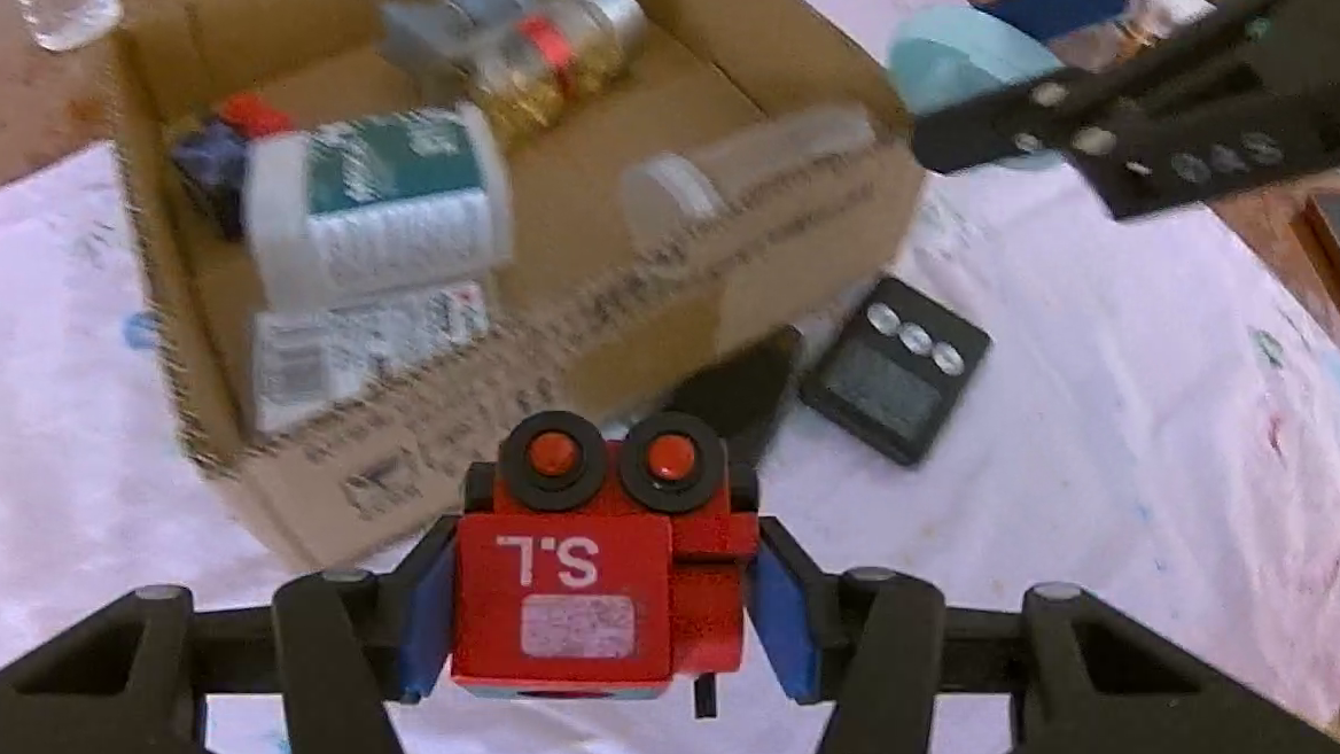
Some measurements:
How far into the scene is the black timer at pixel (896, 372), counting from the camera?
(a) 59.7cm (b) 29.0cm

b

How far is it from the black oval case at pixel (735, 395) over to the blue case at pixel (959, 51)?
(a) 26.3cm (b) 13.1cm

b

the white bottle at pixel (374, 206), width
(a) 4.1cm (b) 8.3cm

b

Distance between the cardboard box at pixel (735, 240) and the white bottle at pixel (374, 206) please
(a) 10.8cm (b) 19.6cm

a

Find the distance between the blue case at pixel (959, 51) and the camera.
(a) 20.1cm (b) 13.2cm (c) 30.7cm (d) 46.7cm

a

